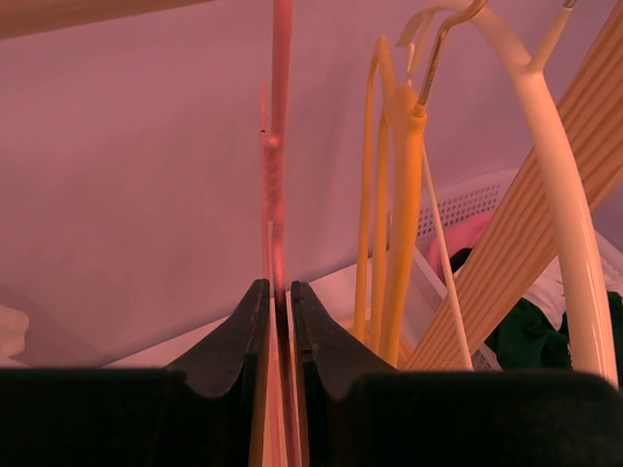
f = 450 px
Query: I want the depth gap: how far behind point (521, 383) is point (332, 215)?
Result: About 0.567 metres.
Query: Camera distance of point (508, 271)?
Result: About 0.327 metres.
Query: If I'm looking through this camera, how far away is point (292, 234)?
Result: About 0.588 metres.
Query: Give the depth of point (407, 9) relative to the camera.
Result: About 0.414 metres.
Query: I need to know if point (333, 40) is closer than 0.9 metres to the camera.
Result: Yes.
